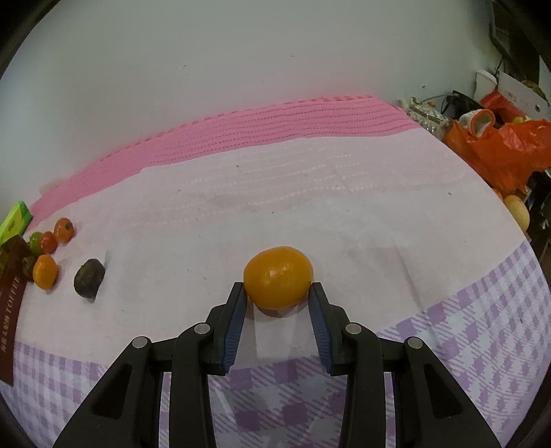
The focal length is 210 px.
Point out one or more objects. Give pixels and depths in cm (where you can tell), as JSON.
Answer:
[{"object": "yellow-orange fruit", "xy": [278, 281], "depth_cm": 10.5}, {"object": "tablecloth", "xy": [310, 193], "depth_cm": 18.8}, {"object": "orange plastic bag", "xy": [506, 148]}]

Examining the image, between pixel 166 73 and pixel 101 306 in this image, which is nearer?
pixel 101 306

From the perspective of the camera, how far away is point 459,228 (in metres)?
0.15

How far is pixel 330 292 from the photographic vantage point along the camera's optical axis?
12.7 cm

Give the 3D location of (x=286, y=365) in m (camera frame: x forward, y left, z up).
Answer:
(0.100, -0.005, -0.071)

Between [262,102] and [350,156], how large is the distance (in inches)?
9.06

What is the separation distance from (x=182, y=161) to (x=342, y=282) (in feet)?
0.79

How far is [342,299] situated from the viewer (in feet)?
0.40

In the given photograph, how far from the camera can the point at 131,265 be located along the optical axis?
5.70 inches

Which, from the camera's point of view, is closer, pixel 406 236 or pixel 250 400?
pixel 250 400

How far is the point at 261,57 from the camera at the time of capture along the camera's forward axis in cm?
28.4

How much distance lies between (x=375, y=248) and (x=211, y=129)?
0.980ft

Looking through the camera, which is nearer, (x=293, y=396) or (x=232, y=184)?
(x=293, y=396)

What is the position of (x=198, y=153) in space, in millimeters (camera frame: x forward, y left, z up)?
(261, 105, 109)

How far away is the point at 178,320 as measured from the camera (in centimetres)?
11.8

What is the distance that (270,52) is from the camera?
280mm

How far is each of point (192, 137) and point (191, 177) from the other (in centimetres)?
12.5

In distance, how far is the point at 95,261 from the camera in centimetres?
13.0
